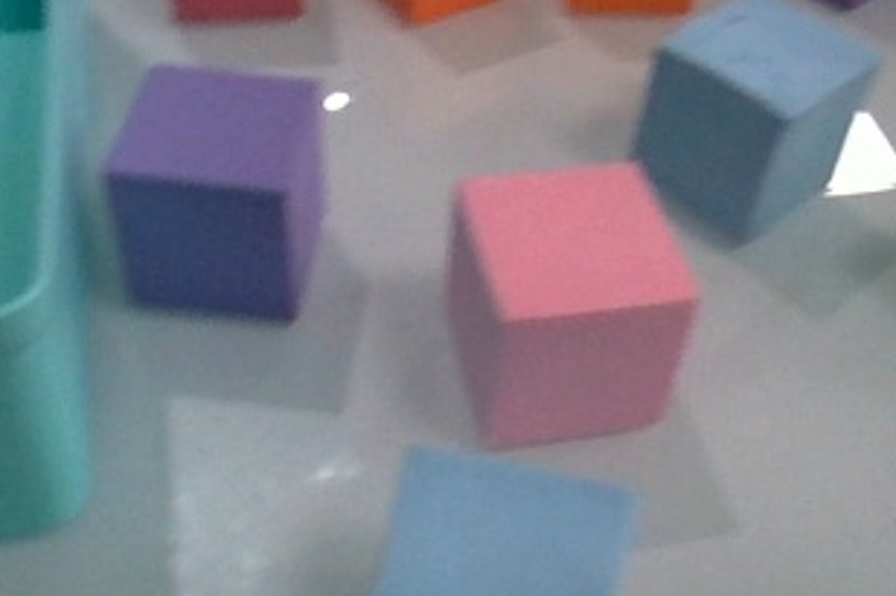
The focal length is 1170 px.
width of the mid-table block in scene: 79 mm
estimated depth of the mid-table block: 395 mm
